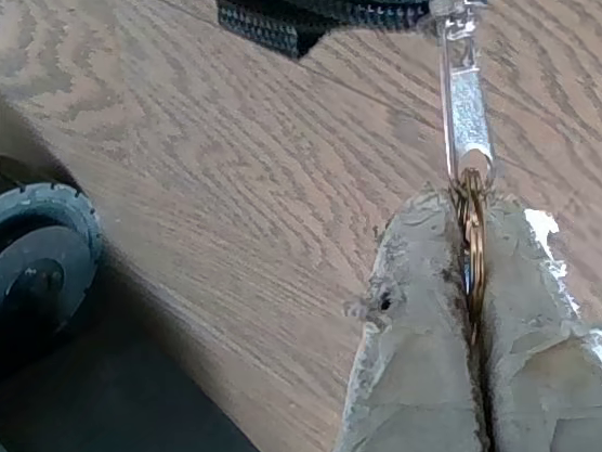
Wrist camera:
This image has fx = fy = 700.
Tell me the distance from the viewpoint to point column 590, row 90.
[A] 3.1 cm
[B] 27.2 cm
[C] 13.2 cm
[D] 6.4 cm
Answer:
[B]
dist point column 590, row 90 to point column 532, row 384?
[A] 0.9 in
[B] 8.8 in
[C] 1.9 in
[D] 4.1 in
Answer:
[B]
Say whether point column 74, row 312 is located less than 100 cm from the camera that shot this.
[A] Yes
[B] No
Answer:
[A]
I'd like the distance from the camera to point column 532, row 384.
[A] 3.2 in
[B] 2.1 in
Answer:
[A]
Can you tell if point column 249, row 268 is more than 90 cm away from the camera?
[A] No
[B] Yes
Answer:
[A]
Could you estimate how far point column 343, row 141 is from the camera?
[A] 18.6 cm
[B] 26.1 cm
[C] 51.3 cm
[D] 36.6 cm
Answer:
[D]
